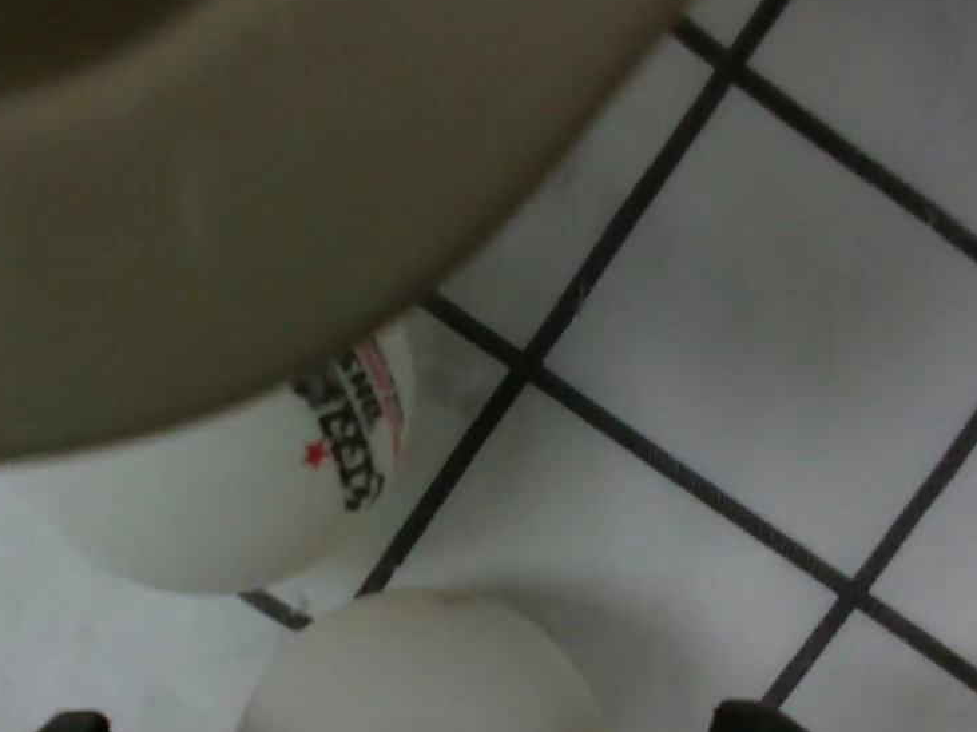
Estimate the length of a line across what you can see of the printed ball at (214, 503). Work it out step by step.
Actual span: about 3.4 cm
Edge pixels: (87, 558), (406, 423)
Span in the image = sqrt((406 - 87)^2 + (558 - 423)^2) = 346 px
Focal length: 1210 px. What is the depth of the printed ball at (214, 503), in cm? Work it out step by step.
Depth = focal length * actual span / span in the image = 1210 * 3.4 / 346 = 11.9 cm
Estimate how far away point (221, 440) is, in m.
0.104
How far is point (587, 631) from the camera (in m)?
0.148
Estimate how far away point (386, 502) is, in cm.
14.4
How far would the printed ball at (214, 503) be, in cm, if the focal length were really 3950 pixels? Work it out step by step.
Depth = focal length * actual span / span in the image = 3950 * 3.4 / 346 = 38.8 cm
